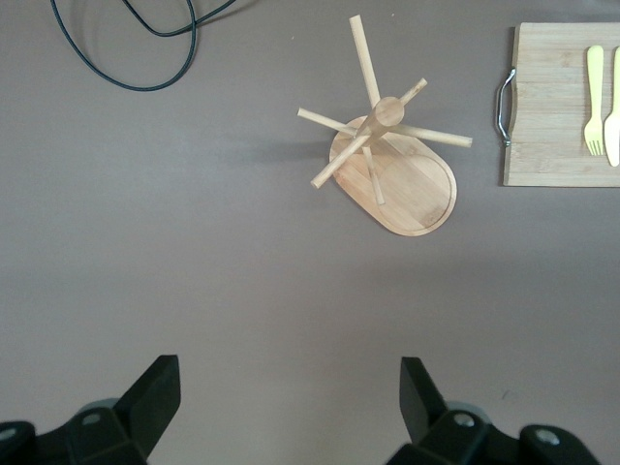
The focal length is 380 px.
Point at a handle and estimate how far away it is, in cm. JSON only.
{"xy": [595, 52], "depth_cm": 54.9}
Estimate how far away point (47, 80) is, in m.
0.590
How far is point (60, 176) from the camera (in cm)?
61.0
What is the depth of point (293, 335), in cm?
63.8
